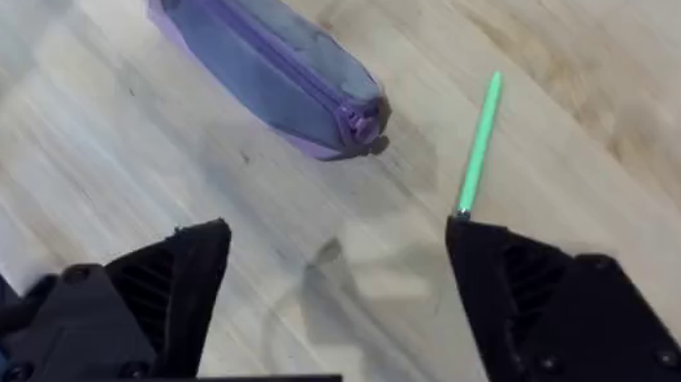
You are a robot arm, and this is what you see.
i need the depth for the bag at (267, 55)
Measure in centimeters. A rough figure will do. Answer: 31 centimeters
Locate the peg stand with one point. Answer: no peg stand in view
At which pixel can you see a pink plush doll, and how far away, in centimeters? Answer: not in the image
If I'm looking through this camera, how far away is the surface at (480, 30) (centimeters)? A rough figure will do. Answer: 39 centimeters
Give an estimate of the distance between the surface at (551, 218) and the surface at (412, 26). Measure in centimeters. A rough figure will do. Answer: 19 centimeters
